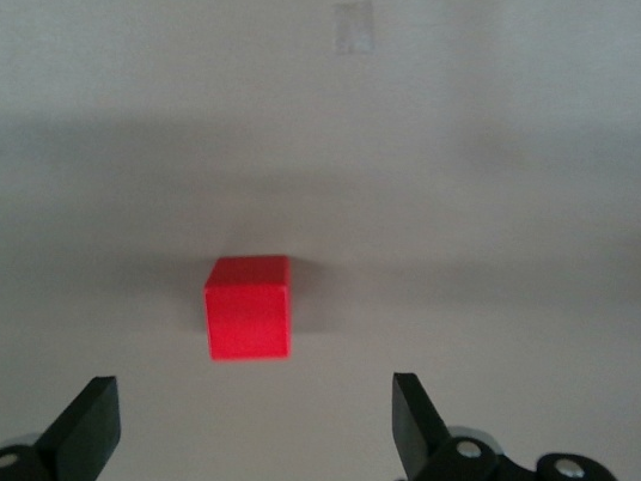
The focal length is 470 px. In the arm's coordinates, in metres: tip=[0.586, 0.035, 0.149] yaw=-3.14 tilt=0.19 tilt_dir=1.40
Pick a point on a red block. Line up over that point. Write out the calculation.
Red block: at (248, 287)
Going straight down, the gripper lands at: (278, 242)
Offset right in the image ≈ -0.015 m
Offset up in the image ≈ -0.013 m
Image right, in the arm's axes = (cos(yaw), sin(yaw)) = (cos(-3.14), sin(-3.14)) = (-1.000, -0.002)
Image up, in the arm's axes = (-sin(yaw), cos(yaw)) = (0.002, -1.000)
Move = offset right · image right + offset up · image up = -0.015 · (-1.000, -0.002) + (-0.013) · (0.002, -1.000) = (0.015, 0.013) m
Target = tip + move = (0.586, 0.035) + (0.015, 0.013) = (0.601, 0.048) m
Length of the move = √(0.015² + 0.013²) = 0.01985 m
Lined up before the move (within 0.02 m)? 0.01985 < 0.02, so yes
